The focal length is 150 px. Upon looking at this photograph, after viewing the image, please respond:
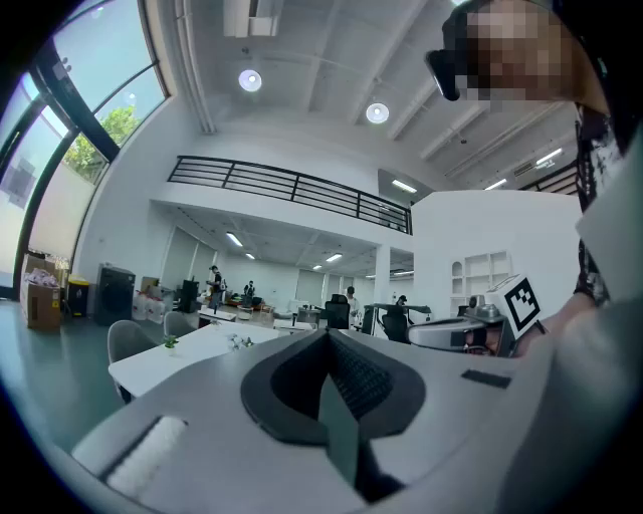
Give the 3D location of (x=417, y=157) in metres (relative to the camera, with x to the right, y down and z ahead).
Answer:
(3.608, -3.753, 4.745)

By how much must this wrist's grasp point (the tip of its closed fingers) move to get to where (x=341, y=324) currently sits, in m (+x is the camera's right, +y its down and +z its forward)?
(0.308, 1.248, 2.527)

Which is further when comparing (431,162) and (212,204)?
(431,162)

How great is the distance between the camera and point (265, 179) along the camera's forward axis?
3.211m

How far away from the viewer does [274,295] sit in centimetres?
773.8

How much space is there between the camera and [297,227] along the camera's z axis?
303.0 centimetres

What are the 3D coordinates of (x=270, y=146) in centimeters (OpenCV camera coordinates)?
(-141.7, -289.3, 344.7)

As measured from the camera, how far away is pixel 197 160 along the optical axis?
283.8 cm

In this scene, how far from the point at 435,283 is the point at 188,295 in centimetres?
701.8

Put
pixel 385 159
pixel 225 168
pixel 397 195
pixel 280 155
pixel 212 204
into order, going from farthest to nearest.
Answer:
pixel 397 195 → pixel 385 159 → pixel 280 155 → pixel 225 168 → pixel 212 204

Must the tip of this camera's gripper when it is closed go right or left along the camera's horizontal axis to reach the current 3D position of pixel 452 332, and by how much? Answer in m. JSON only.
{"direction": "right", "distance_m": 0.167}

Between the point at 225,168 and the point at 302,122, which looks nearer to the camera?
the point at 225,168

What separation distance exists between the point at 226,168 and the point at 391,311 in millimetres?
4494

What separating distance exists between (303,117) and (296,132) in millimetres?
709

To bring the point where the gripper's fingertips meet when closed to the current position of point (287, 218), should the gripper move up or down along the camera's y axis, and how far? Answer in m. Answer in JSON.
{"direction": "up", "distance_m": 0.763}

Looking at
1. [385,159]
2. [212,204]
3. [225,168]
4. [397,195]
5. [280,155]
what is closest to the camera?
[212,204]

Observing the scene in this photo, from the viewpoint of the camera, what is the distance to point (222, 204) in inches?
103.59

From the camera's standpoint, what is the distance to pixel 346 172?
3866 millimetres

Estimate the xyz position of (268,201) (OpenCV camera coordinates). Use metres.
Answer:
(-1.110, -1.068, 2.881)

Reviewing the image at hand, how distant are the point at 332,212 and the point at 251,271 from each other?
6261 mm

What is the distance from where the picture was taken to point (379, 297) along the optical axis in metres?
3.200

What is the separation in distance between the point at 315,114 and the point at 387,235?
4402mm

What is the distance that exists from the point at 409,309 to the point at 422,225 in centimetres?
211.2

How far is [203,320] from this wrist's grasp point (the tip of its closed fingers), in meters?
3.306

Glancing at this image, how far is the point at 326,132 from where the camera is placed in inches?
152.74

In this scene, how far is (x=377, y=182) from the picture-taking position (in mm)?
4096
